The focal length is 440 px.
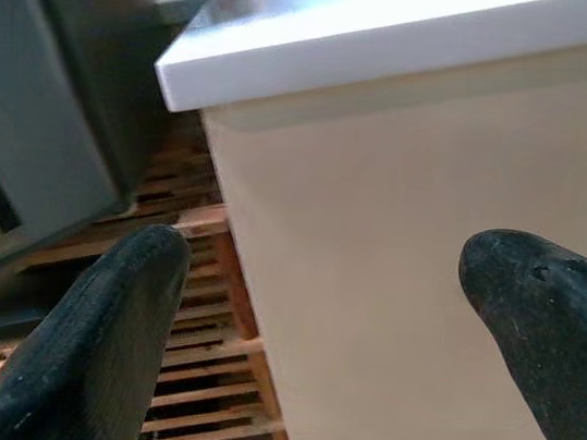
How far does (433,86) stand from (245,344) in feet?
1.186

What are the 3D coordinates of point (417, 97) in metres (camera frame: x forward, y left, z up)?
(0.331, -0.093, 0.092)

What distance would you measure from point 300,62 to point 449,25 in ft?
0.344

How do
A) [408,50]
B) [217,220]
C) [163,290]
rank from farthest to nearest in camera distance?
1. [217,220]
2. [408,50]
3. [163,290]

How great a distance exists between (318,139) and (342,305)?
0.187 m

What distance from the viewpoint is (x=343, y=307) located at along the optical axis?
457 millimetres

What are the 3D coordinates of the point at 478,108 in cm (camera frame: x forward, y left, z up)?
(34.0, -14.3, 8.6)

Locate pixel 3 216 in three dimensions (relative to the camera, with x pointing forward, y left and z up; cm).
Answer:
(37.3, 24.6, 0.3)

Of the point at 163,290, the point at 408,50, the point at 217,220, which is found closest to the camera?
the point at 163,290

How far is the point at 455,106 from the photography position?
0.337 meters

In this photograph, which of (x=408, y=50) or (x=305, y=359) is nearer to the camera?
(x=408, y=50)

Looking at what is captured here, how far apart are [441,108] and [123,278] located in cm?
31.5

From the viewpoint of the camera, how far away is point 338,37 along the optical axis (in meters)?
0.299

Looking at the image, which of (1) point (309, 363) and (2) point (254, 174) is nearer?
(2) point (254, 174)

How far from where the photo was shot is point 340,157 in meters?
0.357

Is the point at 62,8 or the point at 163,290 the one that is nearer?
the point at 163,290

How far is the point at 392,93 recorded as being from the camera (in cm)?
32.7

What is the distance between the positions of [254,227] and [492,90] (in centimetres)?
22.2

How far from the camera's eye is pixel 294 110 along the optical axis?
33.2cm

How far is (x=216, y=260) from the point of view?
46.5cm

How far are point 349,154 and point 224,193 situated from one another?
0.356 ft

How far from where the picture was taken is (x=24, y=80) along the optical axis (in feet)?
1.144

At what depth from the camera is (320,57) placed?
30.6cm
